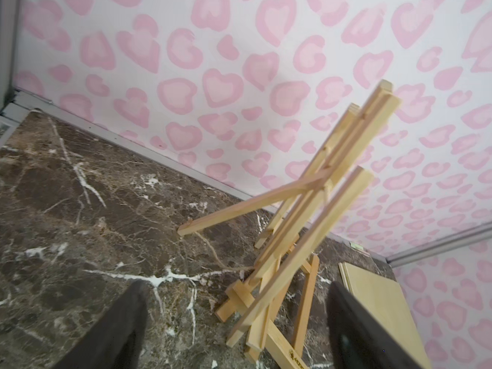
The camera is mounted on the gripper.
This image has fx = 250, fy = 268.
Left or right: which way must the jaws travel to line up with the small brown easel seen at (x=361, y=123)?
The answer is right.
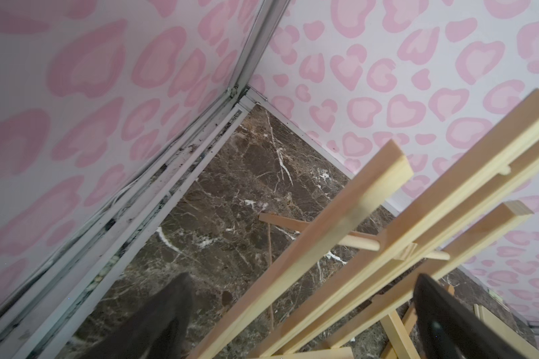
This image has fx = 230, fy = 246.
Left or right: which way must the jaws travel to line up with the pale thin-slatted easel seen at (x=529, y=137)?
The answer is right.
